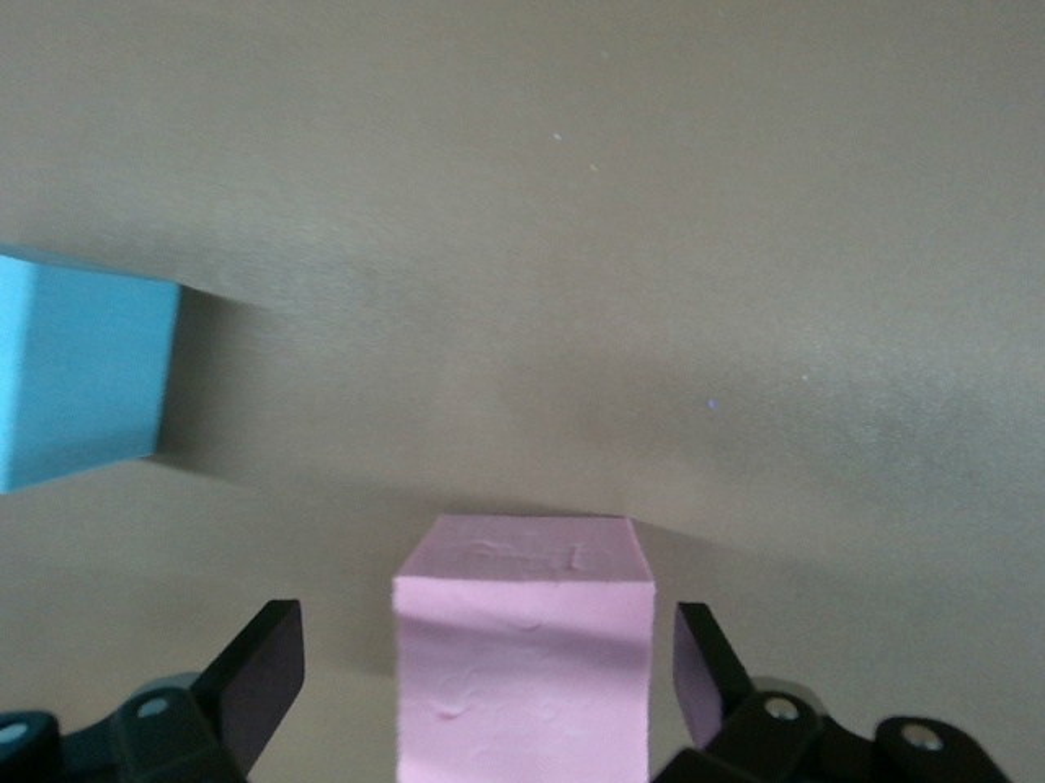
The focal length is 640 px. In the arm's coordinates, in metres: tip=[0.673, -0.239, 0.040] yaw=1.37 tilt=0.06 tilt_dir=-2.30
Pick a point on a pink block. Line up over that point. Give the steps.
Pink block: at (523, 651)
Going straight down, the gripper lands at: (487, 637)
Gap right in the picture ≈ 0.010 m
Gap up in the picture ≈ 0.003 m
Picture right, in the arm's axes = (cos(yaw), sin(yaw)) = (cos(1.37), sin(1.37)) = (0.199, 0.980)
Picture up, in the arm's axes = (-sin(yaw), cos(yaw)) = (-0.980, 0.199)
Move = gap right · picture right + gap up · picture up = 0.010 · (0.199, 0.980) + 0.003 · (-0.980, 0.199) = (-0.001, 0.010) m
Target = tip + move = (0.673, -0.239) + (-0.001, 0.010) = (0.672, -0.229) m
Length of the move = √((-0.001)² + 0.010²) = 0.010 m
Lined up before moving (within 0.02 m)? 0.010 < 0.02, so yes
